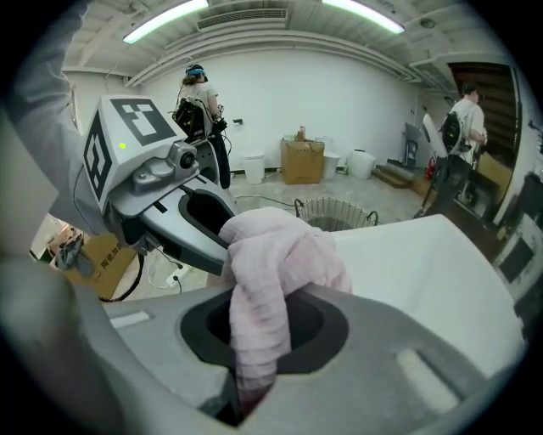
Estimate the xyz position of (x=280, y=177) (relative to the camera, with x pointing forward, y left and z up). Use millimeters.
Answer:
(2350, -224, 682)

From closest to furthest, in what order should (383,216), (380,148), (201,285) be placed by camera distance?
(201,285), (383,216), (380,148)

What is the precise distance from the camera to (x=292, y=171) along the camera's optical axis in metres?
1.912

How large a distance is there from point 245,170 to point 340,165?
210.4 cm

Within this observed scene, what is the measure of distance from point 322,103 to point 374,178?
1868 millimetres

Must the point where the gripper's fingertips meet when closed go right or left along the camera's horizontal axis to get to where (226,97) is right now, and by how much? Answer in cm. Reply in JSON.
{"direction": "left", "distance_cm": 77.2}

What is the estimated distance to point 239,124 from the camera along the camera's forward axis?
217.8cm

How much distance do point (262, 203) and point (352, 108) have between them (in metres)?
2.688

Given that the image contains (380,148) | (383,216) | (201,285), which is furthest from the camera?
(380,148)

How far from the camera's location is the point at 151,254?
3.121 ft

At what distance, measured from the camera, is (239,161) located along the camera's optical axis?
259.9 centimetres

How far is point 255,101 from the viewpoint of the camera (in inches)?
76.04

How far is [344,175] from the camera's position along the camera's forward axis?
7.795ft

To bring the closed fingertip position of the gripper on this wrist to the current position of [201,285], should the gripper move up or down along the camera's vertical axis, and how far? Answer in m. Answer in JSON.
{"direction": "down", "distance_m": 0.434}

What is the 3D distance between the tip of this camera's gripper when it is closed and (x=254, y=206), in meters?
1.481

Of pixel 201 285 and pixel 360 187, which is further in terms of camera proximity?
pixel 360 187

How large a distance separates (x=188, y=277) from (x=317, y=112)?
3104 mm

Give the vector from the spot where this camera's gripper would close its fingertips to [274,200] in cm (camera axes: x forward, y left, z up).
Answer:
(153.6, -8.4, 22.7)

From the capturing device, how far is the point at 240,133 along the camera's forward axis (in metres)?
2.282

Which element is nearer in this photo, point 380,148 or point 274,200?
point 274,200

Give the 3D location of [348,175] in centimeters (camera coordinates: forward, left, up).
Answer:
(238.0, -167.1, 81.5)

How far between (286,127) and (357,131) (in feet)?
5.094

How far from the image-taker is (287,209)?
1.461 metres

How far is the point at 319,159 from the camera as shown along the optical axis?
5.962 feet

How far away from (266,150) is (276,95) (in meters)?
1.086

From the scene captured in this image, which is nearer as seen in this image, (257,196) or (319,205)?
(319,205)

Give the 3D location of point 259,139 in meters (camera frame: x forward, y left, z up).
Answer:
(2.351, 0.184, 1.488)
